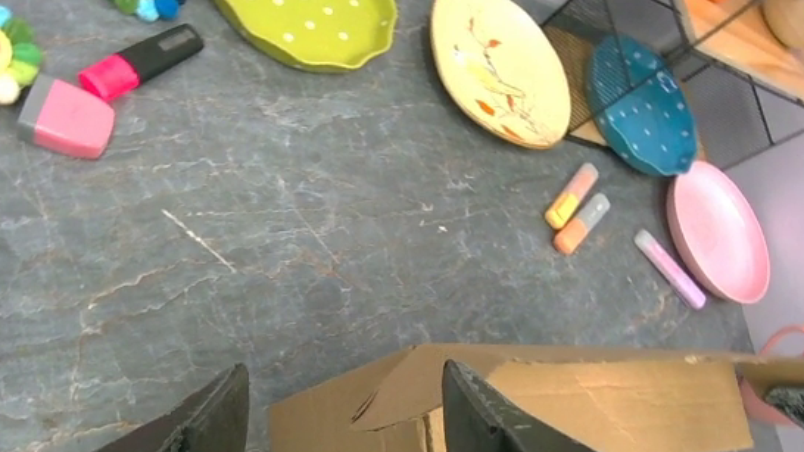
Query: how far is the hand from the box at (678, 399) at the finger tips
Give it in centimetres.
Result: 27.9 cm.
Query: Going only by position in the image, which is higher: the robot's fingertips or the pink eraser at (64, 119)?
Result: The pink eraser at (64, 119).
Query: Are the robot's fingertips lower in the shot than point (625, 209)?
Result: Yes.
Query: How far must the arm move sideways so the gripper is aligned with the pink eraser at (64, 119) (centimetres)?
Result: Left: 18.6 cm.
